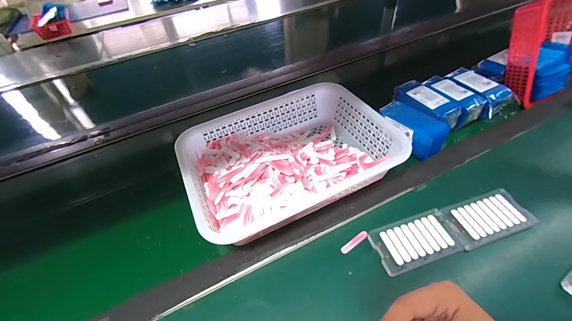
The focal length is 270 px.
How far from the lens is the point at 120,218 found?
26.69 inches

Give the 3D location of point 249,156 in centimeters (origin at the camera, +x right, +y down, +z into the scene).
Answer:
(-6.7, -0.6, 47.8)

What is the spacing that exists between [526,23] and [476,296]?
547 mm

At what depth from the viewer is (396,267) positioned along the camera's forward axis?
36.9 centimetres

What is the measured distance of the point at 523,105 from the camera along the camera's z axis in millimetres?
583

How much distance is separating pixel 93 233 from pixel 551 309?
2.720ft

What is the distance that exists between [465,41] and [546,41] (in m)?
0.162

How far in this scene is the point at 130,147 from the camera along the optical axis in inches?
27.68

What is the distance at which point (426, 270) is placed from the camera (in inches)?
14.31

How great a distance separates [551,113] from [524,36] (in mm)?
173

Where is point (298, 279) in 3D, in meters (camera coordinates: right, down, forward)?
(0.018, 0.170, 0.376)

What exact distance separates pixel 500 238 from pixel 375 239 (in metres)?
0.180

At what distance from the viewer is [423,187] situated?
0.465 m

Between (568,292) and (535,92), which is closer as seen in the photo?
(568,292)

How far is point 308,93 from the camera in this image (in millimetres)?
581

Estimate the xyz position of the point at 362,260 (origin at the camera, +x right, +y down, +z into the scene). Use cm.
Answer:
(11.3, 14.7, 38.9)

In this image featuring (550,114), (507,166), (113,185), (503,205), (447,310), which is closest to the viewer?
(447,310)

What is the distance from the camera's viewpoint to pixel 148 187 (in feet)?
2.391

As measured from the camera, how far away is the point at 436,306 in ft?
0.741

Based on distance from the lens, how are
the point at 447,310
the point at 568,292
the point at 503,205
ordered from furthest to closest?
1. the point at 503,205
2. the point at 568,292
3. the point at 447,310

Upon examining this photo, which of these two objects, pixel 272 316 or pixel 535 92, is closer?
pixel 272 316

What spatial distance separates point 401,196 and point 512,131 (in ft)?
1.027

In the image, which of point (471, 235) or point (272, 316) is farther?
point (471, 235)
